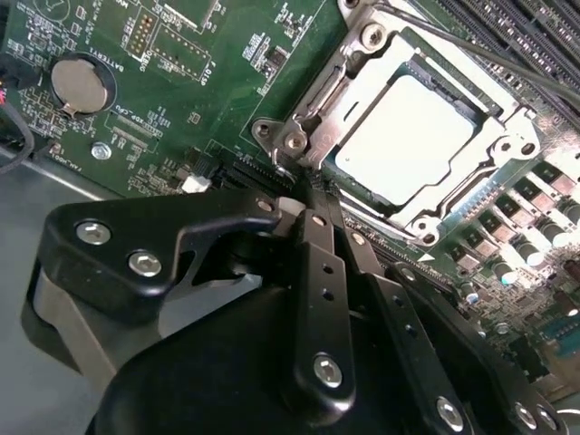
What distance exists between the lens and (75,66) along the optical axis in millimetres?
128

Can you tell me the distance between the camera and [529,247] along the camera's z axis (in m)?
0.171

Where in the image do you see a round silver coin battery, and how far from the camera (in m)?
(80, 86), 0.132 m

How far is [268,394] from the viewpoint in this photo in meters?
0.062

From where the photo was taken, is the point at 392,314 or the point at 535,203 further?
the point at 535,203

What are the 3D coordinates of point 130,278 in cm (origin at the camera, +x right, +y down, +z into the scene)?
(-2.9, 1.2, 6.7)

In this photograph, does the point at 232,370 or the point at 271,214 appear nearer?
the point at 232,370

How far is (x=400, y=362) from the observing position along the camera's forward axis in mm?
73

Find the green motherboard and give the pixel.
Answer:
(181, 109)

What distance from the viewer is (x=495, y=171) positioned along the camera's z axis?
0.148 m

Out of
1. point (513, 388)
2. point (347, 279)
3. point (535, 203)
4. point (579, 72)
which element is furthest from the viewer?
point (535, 203)

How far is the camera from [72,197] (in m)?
0.151

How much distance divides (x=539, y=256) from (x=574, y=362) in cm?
7.8

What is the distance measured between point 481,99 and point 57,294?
149 mm

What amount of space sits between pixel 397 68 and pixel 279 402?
114 millimetres

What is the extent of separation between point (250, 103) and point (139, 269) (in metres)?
0.090

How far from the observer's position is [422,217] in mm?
160

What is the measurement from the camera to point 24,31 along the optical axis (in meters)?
0.127

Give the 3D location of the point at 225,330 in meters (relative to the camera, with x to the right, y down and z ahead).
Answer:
(-0.012, 0.022, 0.070)
